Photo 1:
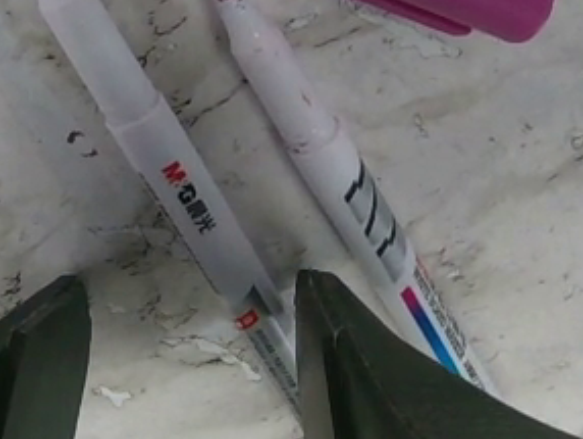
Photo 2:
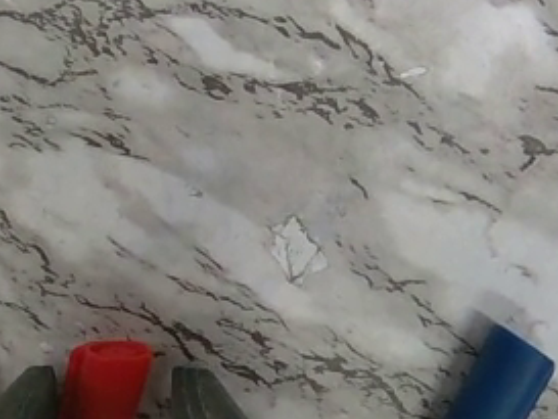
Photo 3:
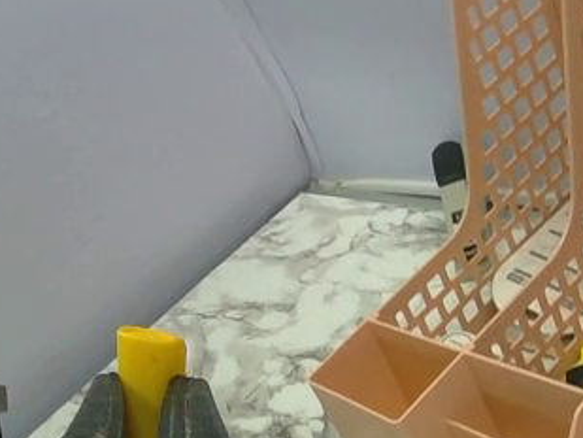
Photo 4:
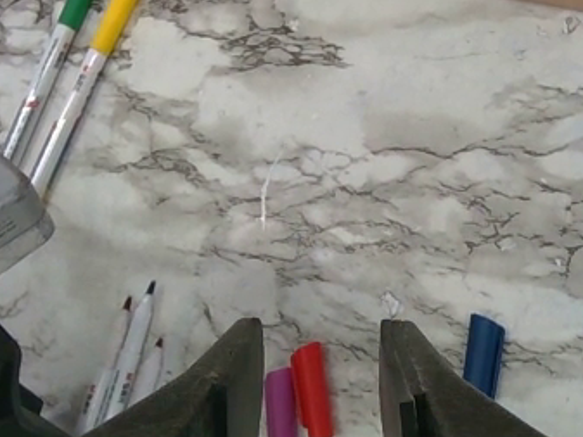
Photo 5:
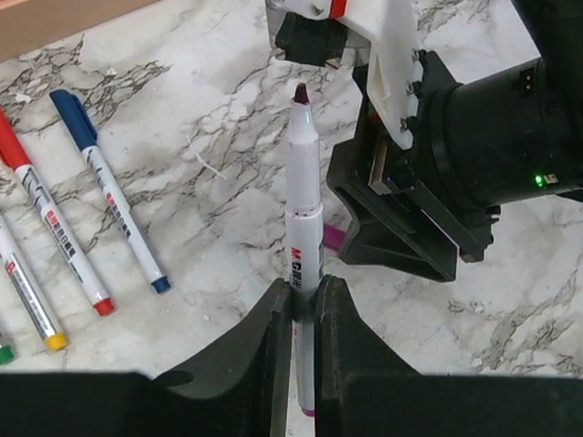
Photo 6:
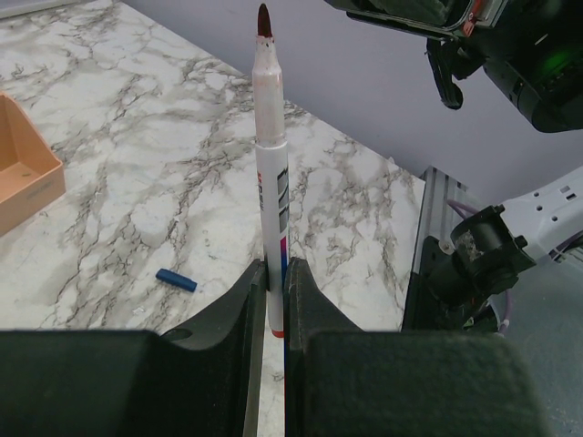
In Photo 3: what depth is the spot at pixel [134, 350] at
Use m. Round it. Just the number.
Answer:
0.13
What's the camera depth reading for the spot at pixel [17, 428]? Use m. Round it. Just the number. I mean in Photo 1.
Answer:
0.09
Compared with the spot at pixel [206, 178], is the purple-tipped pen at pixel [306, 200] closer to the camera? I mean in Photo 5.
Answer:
Yes.
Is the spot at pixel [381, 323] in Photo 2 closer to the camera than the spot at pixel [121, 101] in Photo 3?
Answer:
Yes.
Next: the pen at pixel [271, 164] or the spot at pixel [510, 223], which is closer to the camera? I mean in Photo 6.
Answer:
pen at pixel [271, 164]
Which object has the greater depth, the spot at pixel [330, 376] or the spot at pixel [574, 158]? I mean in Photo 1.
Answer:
spot at pixel [574, 158]
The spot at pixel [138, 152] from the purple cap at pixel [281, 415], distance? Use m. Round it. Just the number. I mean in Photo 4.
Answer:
0.16
